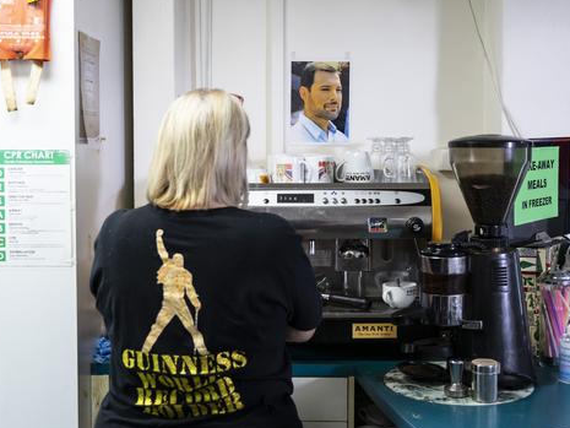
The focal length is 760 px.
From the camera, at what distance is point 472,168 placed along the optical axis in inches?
80.7

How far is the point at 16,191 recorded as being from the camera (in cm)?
215

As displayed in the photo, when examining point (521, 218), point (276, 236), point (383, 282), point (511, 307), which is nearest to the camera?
point (276, 236)

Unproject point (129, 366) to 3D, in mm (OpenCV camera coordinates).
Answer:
(-335, 327, 1651)

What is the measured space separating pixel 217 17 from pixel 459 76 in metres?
0.97

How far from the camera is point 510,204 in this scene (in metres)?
2.07

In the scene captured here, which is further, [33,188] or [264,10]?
[264,10]

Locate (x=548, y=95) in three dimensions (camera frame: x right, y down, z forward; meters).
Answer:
(0.94, -0.42, 2.70)

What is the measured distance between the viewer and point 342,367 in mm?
2300

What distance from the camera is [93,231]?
233cm

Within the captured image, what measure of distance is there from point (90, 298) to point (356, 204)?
914 mm

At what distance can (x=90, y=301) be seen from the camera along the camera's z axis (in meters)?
2.32

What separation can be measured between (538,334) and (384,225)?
1.97ft

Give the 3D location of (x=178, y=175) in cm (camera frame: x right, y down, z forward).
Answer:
(-22, -8, 162)

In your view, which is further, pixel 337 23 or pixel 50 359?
pixel 337 23

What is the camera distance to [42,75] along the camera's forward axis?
215 centimetres

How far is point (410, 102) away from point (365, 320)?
1041mm

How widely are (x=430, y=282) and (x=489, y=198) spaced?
11.0 inches

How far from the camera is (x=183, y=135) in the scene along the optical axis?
1616 millimetres

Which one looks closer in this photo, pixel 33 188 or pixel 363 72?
pixel 33 188

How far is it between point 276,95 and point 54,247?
1.16 m

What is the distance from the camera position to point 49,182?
7.04 feet

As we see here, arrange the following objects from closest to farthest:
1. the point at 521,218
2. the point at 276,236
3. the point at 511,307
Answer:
the point at 276,236, the point at 511,307, the point at 521,218
